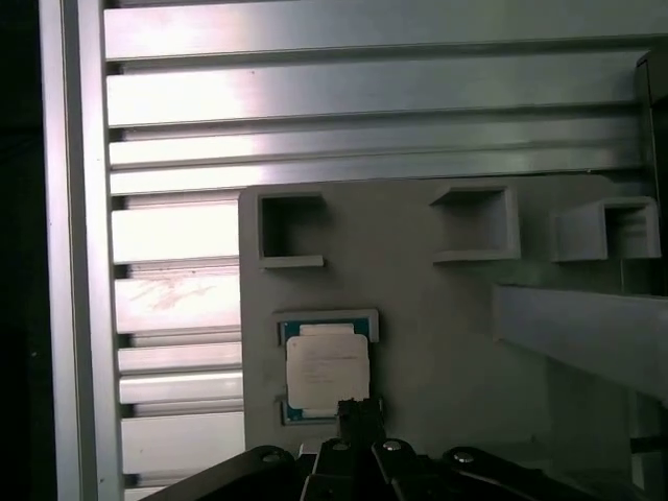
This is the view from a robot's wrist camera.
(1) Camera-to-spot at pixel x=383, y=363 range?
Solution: 0.231 m
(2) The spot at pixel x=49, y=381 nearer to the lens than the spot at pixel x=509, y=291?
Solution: no
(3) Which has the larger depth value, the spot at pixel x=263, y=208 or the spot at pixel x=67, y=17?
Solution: the spot at pixel x=67, y=17
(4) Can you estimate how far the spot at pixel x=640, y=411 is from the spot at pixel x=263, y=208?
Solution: 0.244 m
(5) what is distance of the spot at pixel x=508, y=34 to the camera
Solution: 0.245 m
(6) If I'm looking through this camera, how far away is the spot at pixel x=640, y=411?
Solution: 0.238 m
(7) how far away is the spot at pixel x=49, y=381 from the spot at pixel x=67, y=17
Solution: 1.090 m
